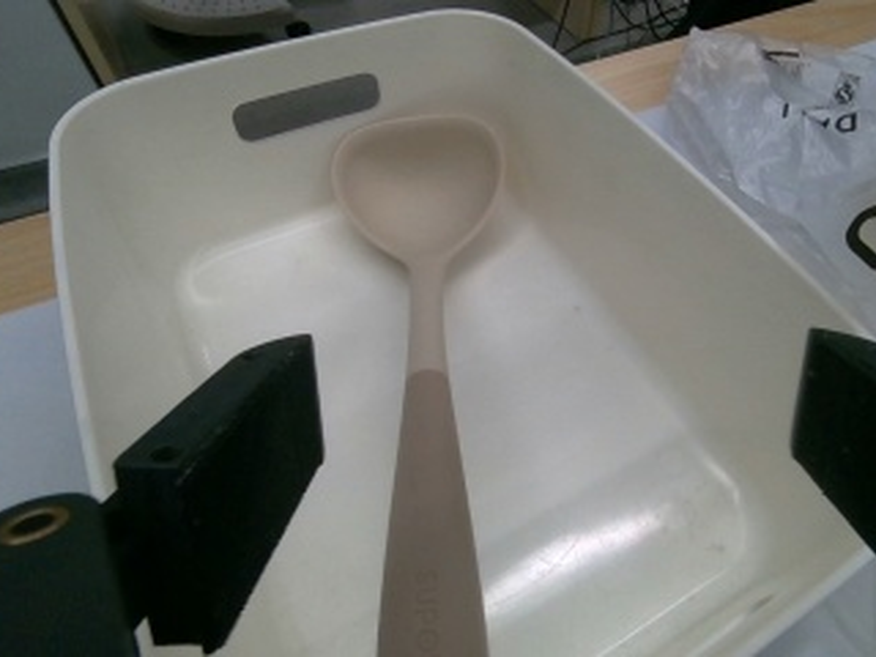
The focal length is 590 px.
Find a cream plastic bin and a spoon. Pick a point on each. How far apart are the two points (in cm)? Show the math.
Cream plastic bin: at (666, 540), depth: about 22.4 cm
Spoon: at (420, 162), depth: about 30.9 cm
Difference in the image plane: about 19.7 cm
Depth difference = 30.9 - 22.4 = 8.5 cm
Total distance = sqrt(difference in the image plane^2 + depth difference^2) = sqrt(19.7^2 + 8.5^2) = 21.5 cm
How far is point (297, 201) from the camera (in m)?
0.307
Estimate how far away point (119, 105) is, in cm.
23.1
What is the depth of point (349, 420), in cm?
25.2
